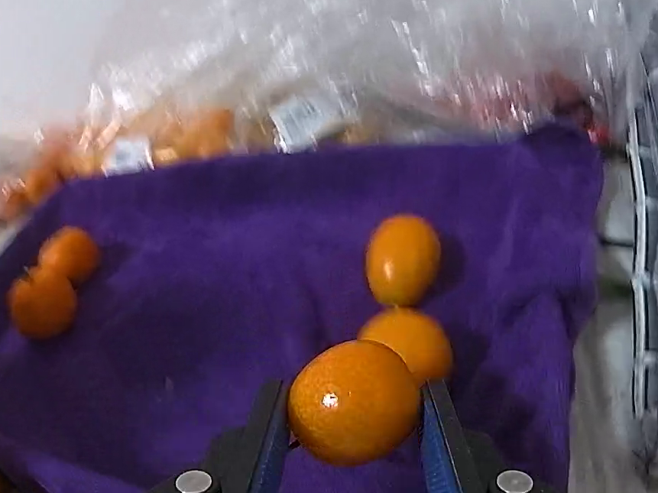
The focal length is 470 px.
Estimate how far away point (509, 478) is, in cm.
7.6
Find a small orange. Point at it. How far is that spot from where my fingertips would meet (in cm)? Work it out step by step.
Where the fingertips would meet: pixel (357, 402), depth ≈ 12.9 cm
Small orange: pixel (406, 251), depth ≈ 19.5 cm
Forward = object depth - fingertip depth = 19.5 - 12.9 = 6.6 cm
Right of the fingertips ≈ 2.1 cm
Down from the fingertips ≈ -4.5 cm
Distance = sqrt(forward^2 + right^2 + down^2) = sqrt(6.6^2 + 2.1^2 + (-4.5)^2) = 8.3 cm
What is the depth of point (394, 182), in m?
0.250
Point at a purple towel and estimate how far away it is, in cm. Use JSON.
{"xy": [231, 272], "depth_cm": 24.4}
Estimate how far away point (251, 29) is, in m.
0.335
